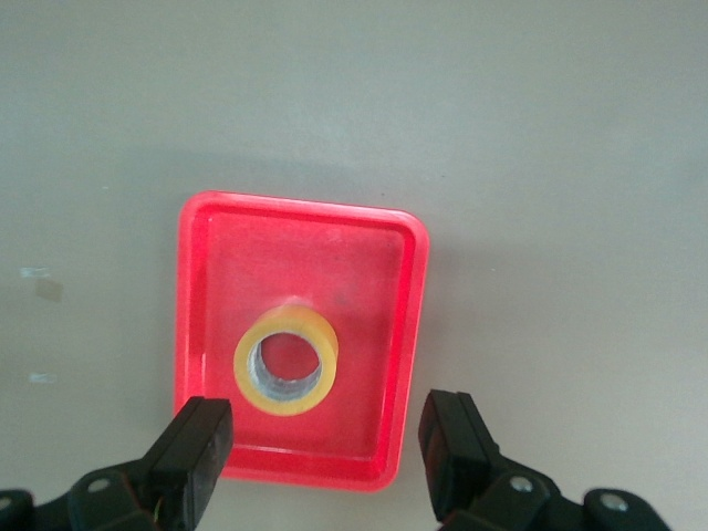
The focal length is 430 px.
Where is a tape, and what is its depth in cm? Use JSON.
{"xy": [281, 397], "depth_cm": 45.7}
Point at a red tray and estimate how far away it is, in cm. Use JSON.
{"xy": [257, 253], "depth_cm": 48.3}
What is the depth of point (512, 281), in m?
0.484
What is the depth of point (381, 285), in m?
0.487
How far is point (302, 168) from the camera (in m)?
0.467
